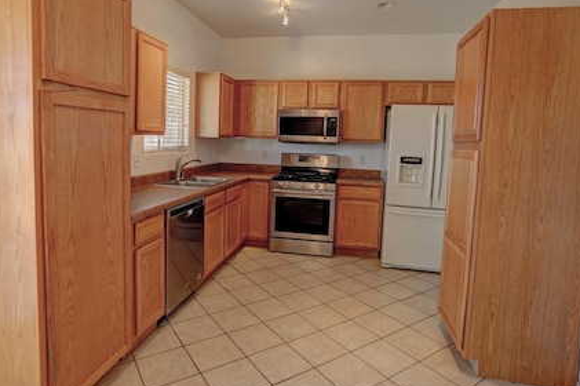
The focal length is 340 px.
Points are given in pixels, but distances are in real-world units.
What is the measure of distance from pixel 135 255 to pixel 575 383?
2.72 metres

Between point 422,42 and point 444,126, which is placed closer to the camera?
point 444,126

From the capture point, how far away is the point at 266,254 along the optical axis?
4272 millimetres

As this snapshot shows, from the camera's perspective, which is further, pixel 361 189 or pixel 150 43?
pixel 361 189

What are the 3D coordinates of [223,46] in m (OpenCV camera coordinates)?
(-0.99, -2.19, 4.85)

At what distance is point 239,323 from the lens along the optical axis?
2686 mm

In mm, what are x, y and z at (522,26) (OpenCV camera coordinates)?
(1301, -939, 1891)

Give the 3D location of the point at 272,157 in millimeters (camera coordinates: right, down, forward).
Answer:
(-272, -530, 4901)

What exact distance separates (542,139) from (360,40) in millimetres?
3174

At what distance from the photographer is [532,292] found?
2.09 metres

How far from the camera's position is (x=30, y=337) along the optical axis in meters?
1.48

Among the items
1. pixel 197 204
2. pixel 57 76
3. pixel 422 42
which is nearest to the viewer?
pixel 57 76

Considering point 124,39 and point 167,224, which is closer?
point 124,39

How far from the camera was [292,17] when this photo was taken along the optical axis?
3892mm

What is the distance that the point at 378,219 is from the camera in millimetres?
4203

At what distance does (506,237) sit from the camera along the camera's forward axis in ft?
6.83

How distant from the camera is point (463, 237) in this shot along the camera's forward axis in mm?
2296

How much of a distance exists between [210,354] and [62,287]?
3.55 feet

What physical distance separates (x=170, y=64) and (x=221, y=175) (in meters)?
1.48

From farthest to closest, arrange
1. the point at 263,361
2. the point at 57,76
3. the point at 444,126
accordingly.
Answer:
1. the point at 444,126
2. the point at 263,361
3. the point at 57,76

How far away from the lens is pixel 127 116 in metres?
1.91

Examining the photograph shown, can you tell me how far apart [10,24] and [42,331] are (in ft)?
4.24

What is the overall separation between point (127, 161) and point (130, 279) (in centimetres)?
72
